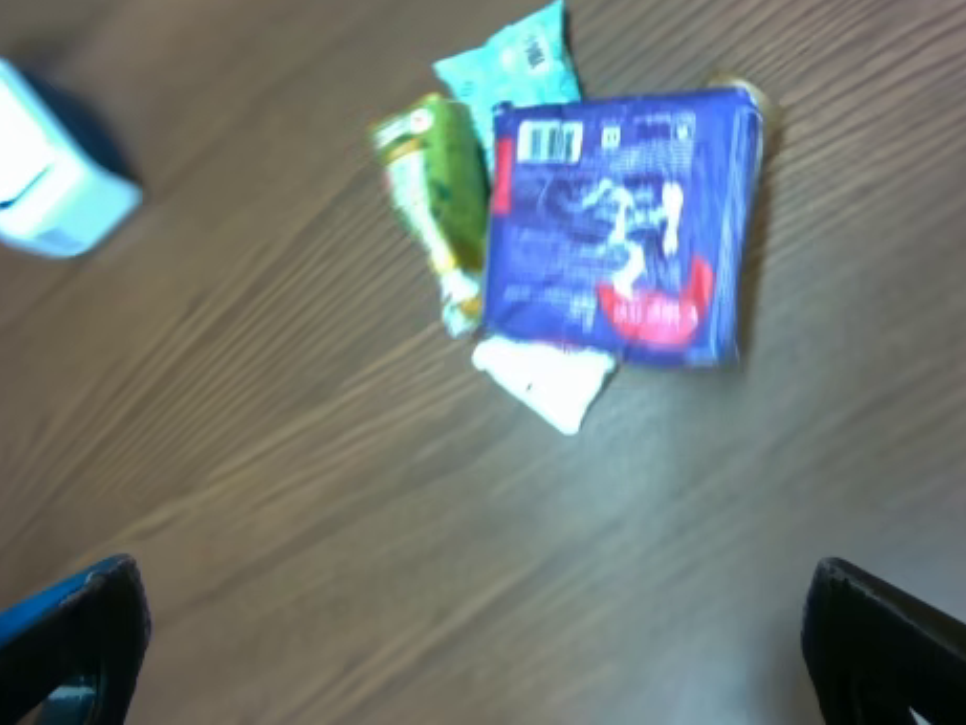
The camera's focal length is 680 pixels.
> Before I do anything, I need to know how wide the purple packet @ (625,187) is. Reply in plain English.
4.8 inches
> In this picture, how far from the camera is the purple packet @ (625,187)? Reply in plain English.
12.5 inches.
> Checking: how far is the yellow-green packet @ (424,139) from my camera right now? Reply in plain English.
It's roughly 15.8 inches from the lens.
